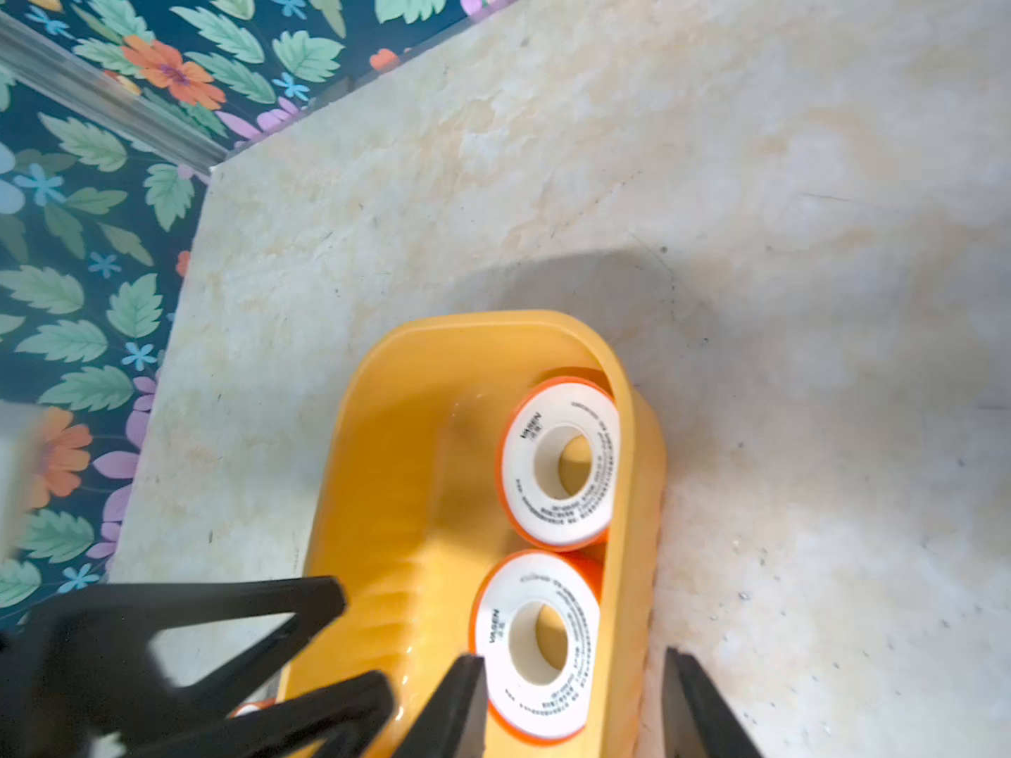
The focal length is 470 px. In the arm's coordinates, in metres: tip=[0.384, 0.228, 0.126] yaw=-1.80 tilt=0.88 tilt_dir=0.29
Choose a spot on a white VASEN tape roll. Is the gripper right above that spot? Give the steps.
White VASEN tape roll: pixel (569, 409)
Spot straight below the gripper: (706, 620)
Offset right in the picture ≈ -0.042 m
Offset up in the picture ≈ 0.079 m
Picture right, in the arm's axes = (cos(yaw), sin(yaw)) = (cos(-1.80), sin(-1.80)) = (-0.227, -0.974)
Picture up, in the arm's axes = (-sin(yaw), cos(yaw)) = (0.974, -0.227)
Move = offset right × picture right + offset up × picture up = -0.042 × (-0.227, -0.974) + 0.079 × (0.974, -0.227) = (0.086, 0.023) m
New position = tip + move = (0.384, 0.228) + (0.086, 0.023) = (0.470, 0.251) m
Length of the move = √(0.086² + 0.023²) = 0.089 m
Lined up (within 0.02 m)? 0.089 ≥ 0.02, so no
